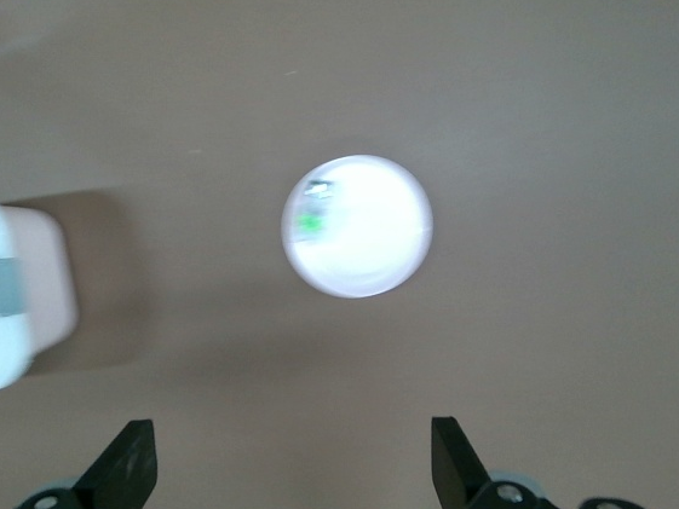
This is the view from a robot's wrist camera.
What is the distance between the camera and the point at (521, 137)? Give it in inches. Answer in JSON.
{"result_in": 23.7}
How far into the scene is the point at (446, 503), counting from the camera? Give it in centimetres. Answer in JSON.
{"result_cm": 13.3}
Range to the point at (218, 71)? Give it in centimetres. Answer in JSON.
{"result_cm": 61.9}
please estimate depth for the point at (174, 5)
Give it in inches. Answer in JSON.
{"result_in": 24.2}
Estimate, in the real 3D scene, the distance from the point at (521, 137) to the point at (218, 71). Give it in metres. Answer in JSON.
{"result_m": 0.404}
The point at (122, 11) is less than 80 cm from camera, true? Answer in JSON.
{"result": true}
